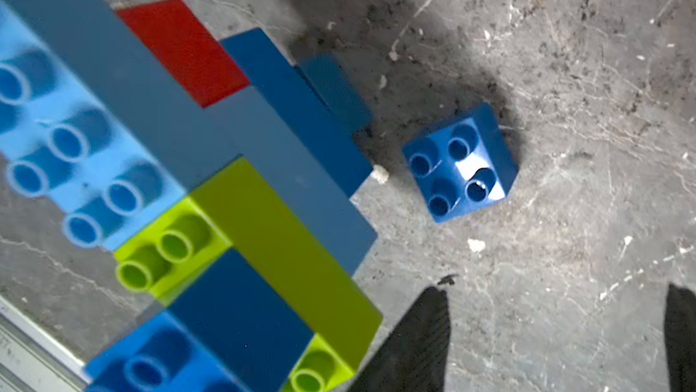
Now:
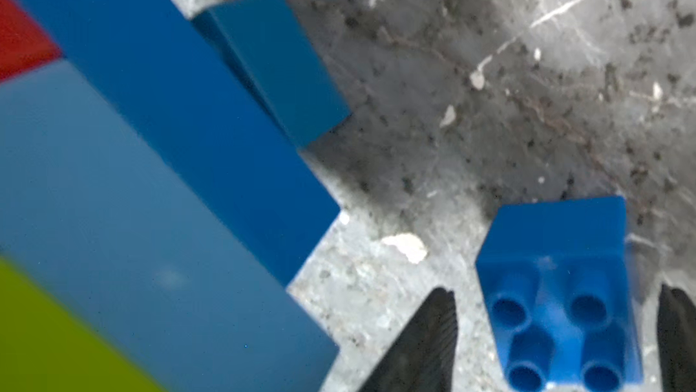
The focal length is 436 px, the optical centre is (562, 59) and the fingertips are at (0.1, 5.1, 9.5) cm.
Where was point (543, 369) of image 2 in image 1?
[449, 200]
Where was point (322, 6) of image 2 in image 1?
[304, 36]
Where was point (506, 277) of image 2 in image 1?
[416, 146]
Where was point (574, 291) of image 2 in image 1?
[450, 142]
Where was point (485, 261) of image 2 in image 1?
[407, 147]
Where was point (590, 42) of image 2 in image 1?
[446, 17]
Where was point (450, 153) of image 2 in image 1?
[388, 104]
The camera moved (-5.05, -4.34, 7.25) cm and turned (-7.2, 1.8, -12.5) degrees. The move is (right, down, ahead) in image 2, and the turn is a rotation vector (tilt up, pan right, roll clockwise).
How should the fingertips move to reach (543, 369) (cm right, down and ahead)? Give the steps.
Match in image 1: (449, 200)
Lens distortion: small
Corrected for the turn = (449, 200) rotated by (7.2, -1.8, 12.5) degrees = (416, 115)
Shift in y = 115 − 369 = -254 px
Pixels from centre = 115 − 59 = 56 px
Depth = (focal length × move down − pixels from centre × move ahead) ÷ shift = (436 × (-4.34) − 56 × 7.25) ÷ (-254) = (-1892.24 − 406) ÷ (-254) = -2298.24 ÷ (-254) = 9.0 cm
Right of the camera ≈ -0.4 cm
Down from the camera ≈ 6.0 cm
From the fingertips = (right, down, depth) − fingertips = (-0.4, 6.0, 9.0) − (0.1, 5.1, 9.5) = (-0.5, 0.9, -0.5) cm
Would closing now pinch that exact spot? yes
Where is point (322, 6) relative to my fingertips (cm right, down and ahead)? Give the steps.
Match in image 1: (304, 36)
Lens distortion: small
Corrected for the turn = (304, 36) rotated by (7.2, -1.8, 12.5) degrees = (297, -80)
Shift in y = -80 − 6 = -86 px
Pixels from centre = -80 − 59 = -139 px
Depth = (focal length × move down − pixels from centre × move ahead) ÷ shift = (436 × (-4.34) − (-139) × 7.25) ÷ (-86) = (-1892.24 − (-1007.75)) ÷ (-86) = -884.49 ÷ (-86) = 10.3 cm
Right of the camera = (x − centre x) × depth ÷ focal length = (322 − 562) × 10.3 ÷ 436 = -5.7 cm
Down from the camera = (y − centre y) × depth ÷ focal length = (6 − 59) × 10.3 ÷ 436 = -1.3 cm
From the fingertips = (right, down, depth) − fingertips = (-5.7, -1.3, 10.3) − (0.1, 5.1, 9.5) = (-5.8, -6.4, 0.8) cm
Would closing now pinch that exact spot? no
